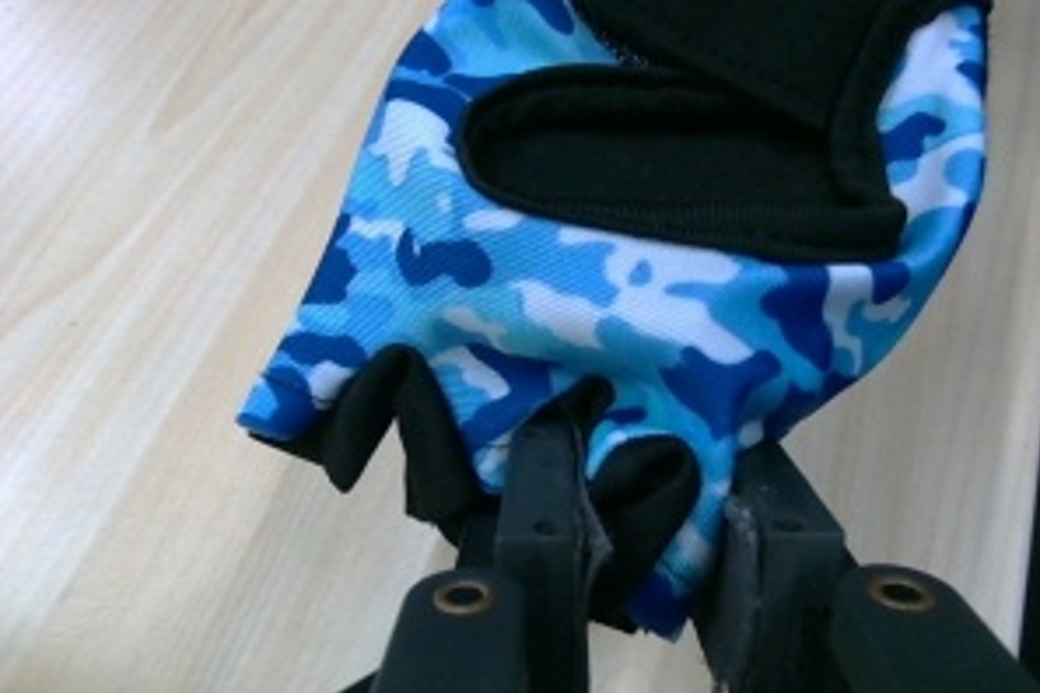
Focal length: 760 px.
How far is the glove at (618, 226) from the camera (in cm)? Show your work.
Real span ≈ 6.3 cm
Edges: (377, 115), (886, 349)
Span in the image = √((886 - 377)² + (349 - 115)²) = 560 px
Depth = focal length × real span / span in the image = 760 × 6.3 / 560 = 8.6 cm
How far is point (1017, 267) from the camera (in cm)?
16.9
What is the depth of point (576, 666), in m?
0.076
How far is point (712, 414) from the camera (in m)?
0.083
